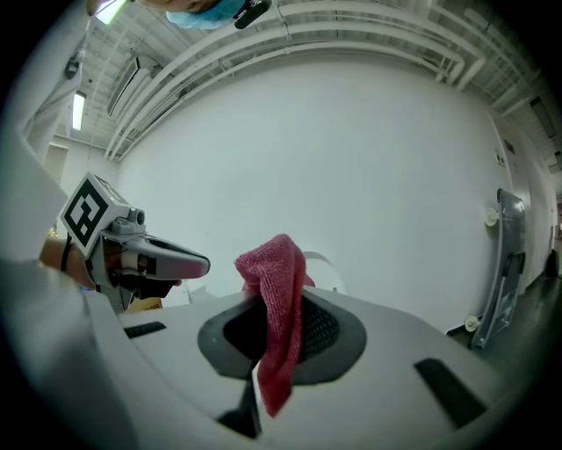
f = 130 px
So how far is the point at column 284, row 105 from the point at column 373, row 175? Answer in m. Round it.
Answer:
0.77 m
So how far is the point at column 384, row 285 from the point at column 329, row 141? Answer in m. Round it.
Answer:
0.86 m
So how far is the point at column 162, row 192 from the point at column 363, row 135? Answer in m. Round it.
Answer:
1.89 m
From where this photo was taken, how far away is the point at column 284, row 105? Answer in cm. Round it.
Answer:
77 cm
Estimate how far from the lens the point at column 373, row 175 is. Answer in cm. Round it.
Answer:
61 cm
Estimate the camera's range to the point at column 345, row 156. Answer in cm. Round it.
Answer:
65 cm
